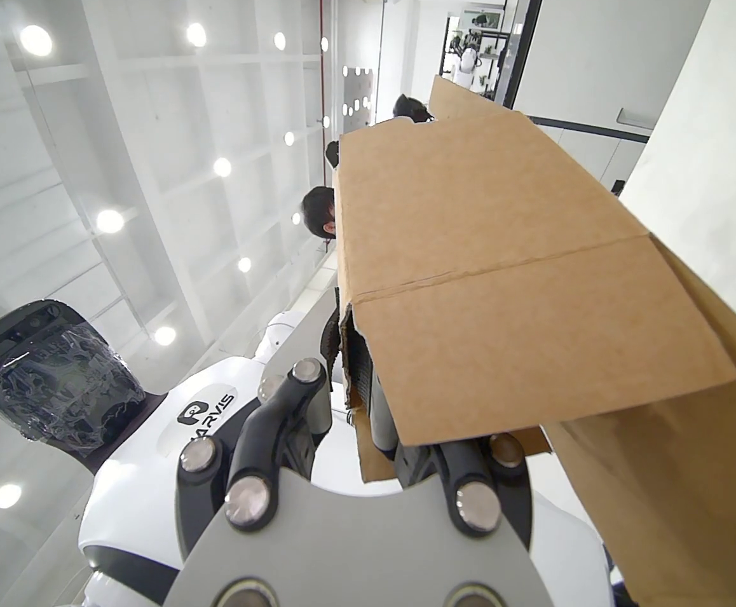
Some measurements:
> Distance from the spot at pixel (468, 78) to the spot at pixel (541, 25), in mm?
1289
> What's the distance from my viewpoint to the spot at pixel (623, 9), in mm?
538
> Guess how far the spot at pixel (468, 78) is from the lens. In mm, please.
1667
